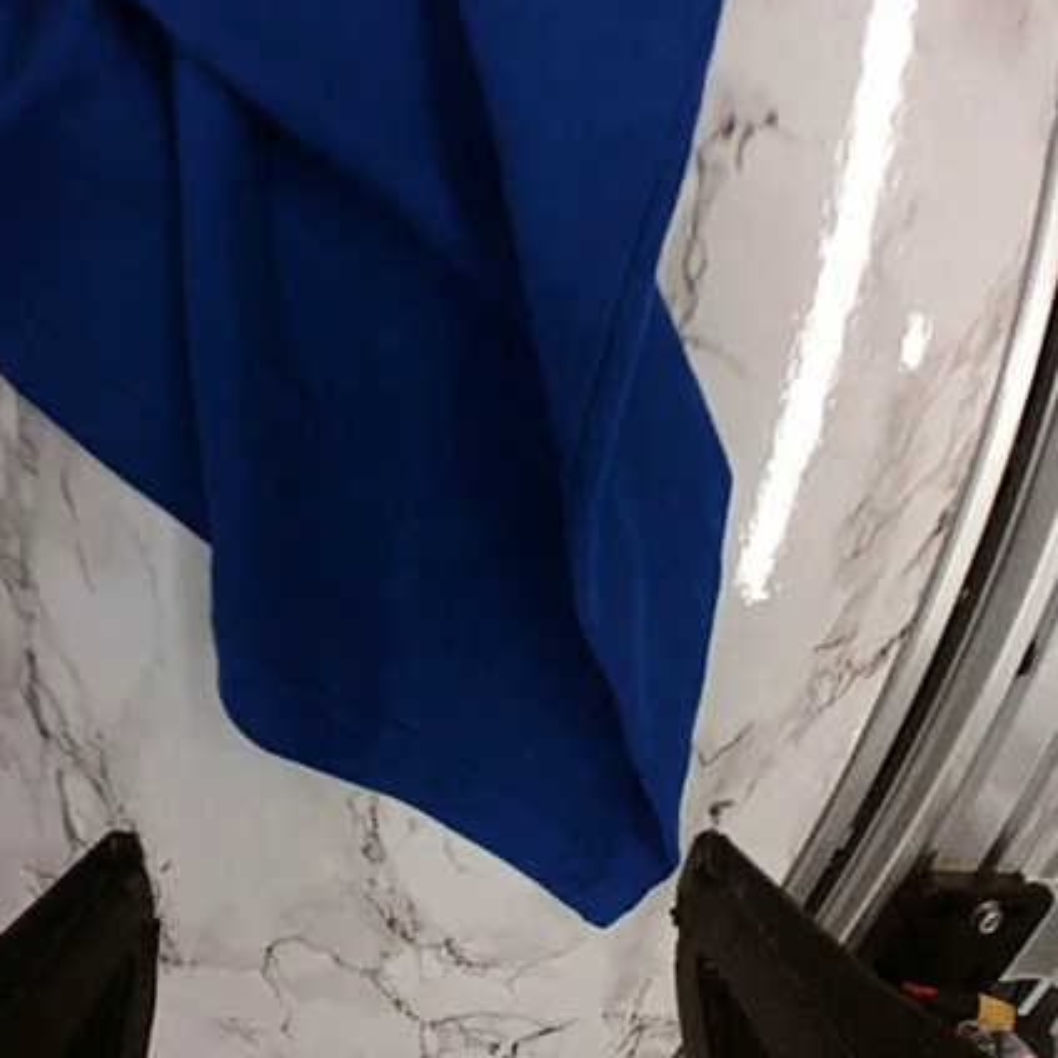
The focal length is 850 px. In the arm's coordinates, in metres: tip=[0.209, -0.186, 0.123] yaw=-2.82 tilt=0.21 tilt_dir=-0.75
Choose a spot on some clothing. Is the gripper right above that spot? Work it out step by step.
Clothing: pixel (283, 160)
Spot straight below the gripper: (460, 568)
Offset right in the picture ≈ -0.037 m
Offset up in the picture ≈ 0.089 m
Picture right, in the arm's axes = (cos(yaw), sin(yaw)) = (cos(-2.82), sin(-2.82)) = (-0.949, -0.316)
Picture up, in the arm's axes = (-sin(yaw), cos(yaw)) = (0.316, -0.949)
Move = offset right * picture right + offset up * picture up = -0.037 * (-0.949, -0.316) + 0.089 * (0.316, -0.949) = (0.063, -0.073) m
Target = tip + move = (0.209, -0.186) + (0.063, -0.073) = (0.272, -0.259) m
Length of the move = sqrt(0.063^2 + (-0.073)^2) = 0.096 m
Lined up (within 0.02 m)? 0.096 >= 0.02, so no
